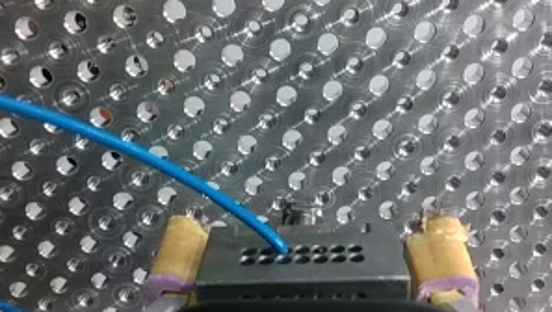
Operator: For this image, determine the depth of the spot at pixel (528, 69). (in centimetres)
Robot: 23
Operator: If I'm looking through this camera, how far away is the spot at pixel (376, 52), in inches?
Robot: 9
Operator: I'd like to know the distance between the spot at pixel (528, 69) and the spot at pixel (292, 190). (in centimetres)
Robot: 11
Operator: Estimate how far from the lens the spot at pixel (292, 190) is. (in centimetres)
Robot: 25
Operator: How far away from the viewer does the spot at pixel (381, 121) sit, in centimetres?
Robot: 24
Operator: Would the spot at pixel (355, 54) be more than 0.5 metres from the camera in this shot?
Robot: Nope.
